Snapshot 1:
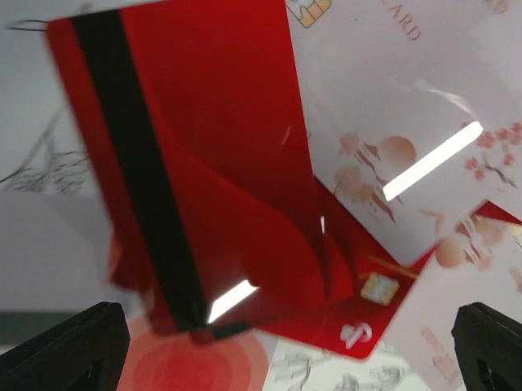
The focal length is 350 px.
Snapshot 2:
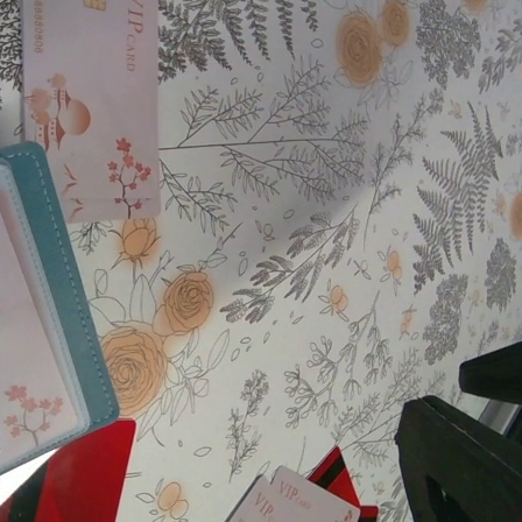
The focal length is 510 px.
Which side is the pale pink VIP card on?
left
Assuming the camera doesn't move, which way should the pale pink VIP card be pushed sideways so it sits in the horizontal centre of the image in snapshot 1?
left
